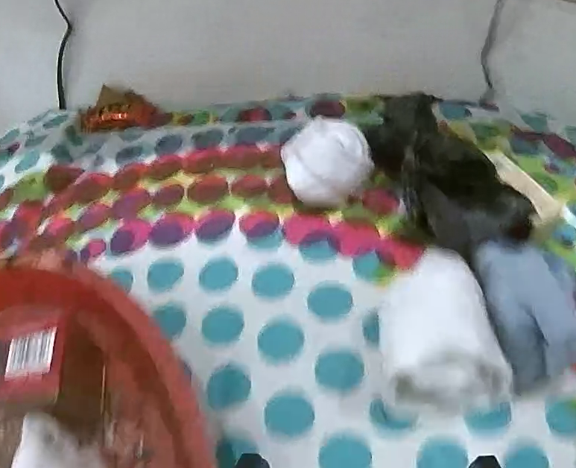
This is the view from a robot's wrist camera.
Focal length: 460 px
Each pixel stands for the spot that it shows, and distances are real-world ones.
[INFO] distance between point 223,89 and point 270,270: 20.0 cm
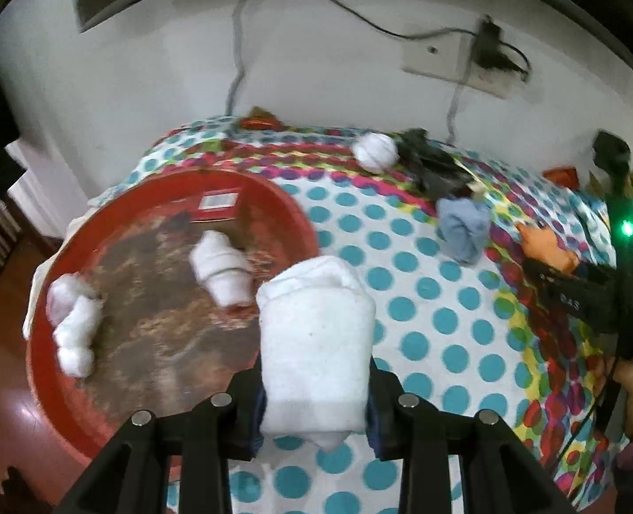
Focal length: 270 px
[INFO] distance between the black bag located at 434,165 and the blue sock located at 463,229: 10.1 cm
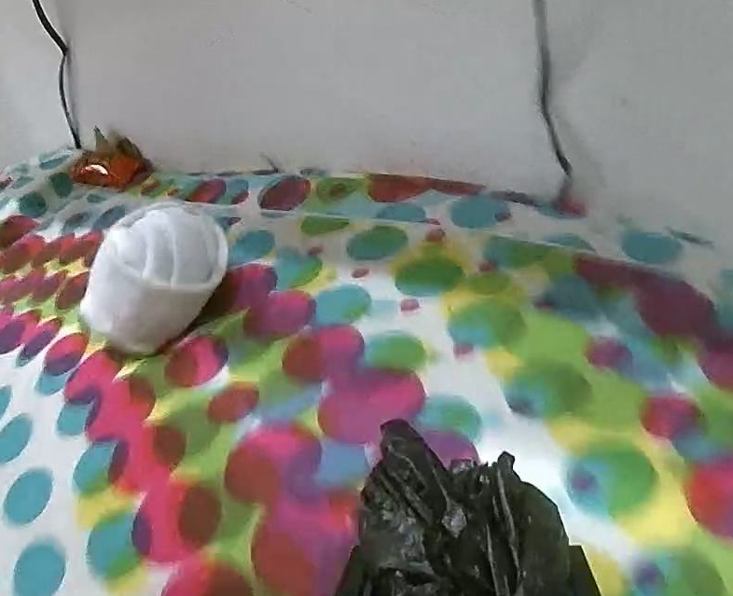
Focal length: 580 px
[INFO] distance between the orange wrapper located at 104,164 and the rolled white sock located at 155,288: 23.5 cm
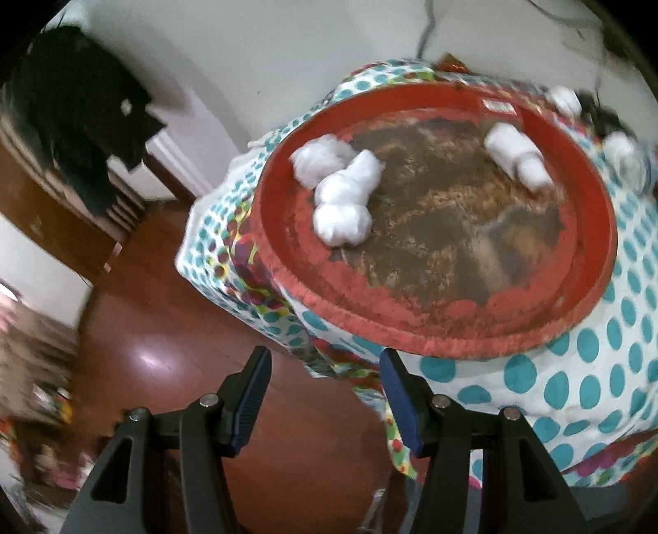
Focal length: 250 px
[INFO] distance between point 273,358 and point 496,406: 77.9 cm
